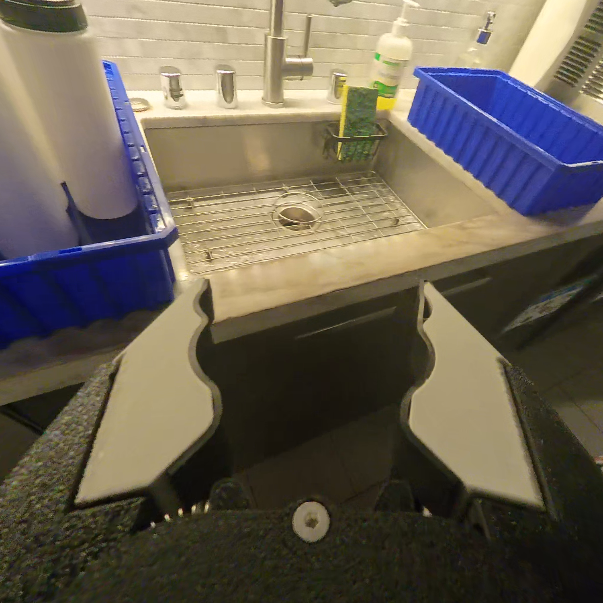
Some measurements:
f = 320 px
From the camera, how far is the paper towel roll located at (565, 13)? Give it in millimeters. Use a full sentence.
Along the camera's viewing axis, the paper towel roll located at (565, 13) is 791 mm out.

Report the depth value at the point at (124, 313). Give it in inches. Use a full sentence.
The estimated depth of the point at (124, 313) from the camera is 13.5 in.

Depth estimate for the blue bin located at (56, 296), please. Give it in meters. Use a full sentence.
The blue bin located at (56, 296) sits 0.289 m from the camera.

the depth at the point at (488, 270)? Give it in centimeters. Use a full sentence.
The estimated depth of the point at (488, 270) from the camera is 54.5 cm.

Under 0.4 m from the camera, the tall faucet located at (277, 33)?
No

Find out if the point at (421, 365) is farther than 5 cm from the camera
Yes

